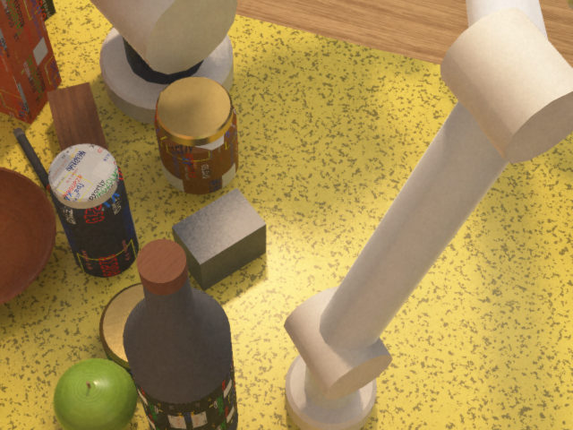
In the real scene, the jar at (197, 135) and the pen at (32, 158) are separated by 7.6 inches, point to point.
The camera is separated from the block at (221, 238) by 35.1 inches.
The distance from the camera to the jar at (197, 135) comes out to 35.2 inches.
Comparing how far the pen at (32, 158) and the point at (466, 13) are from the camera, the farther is the point at (466, 13).
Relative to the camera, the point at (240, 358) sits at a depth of 35.2 inches.
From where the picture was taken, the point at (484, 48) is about 21.5 inches away.
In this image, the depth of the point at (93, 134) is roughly 37.7 inches.
